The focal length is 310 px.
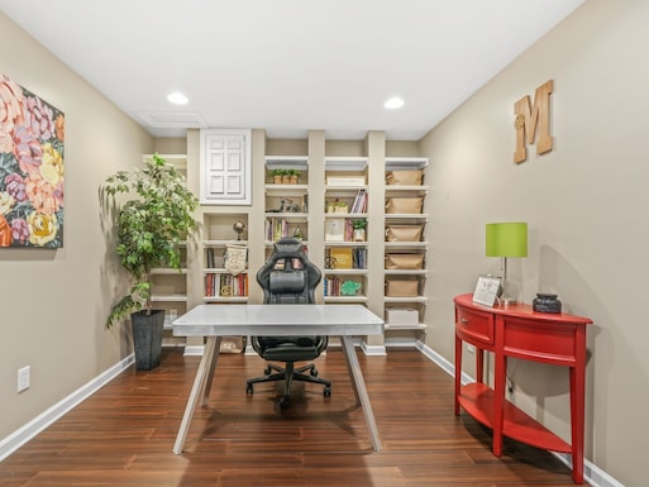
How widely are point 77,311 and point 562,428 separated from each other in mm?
3438

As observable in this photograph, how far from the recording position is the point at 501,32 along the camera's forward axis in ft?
6.72

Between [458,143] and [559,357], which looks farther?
[458,143]

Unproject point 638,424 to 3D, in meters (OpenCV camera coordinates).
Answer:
(1.44, 0.84, 1.50)

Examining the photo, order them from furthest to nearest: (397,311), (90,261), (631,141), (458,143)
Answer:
(397,311), (458,143), (90,261), (631,141)

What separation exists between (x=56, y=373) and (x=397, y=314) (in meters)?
3.27

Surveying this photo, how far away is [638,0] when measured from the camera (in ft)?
5.18

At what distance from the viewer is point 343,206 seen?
3.76 meters

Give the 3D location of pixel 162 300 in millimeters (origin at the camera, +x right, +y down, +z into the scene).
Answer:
(-1891, 664, 3401)

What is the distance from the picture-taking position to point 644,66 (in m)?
1.54

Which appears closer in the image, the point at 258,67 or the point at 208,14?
the point at 208,14

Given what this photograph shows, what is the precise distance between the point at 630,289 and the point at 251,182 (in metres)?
3.16

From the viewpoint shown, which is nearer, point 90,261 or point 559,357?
point 559,357

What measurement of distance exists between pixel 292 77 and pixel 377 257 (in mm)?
2089

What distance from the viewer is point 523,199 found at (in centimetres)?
227

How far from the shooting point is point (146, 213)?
282cm

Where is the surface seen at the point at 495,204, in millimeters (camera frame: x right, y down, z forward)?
(1355, -310, 2572)

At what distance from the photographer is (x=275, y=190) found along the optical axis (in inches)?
148

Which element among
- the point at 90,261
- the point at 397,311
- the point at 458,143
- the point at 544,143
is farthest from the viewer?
the point at 397,311

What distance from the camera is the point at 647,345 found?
1494 millimetres

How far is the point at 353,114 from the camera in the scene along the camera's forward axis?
3198 millimetres

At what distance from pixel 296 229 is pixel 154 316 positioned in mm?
1833

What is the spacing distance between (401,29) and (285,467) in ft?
8.89
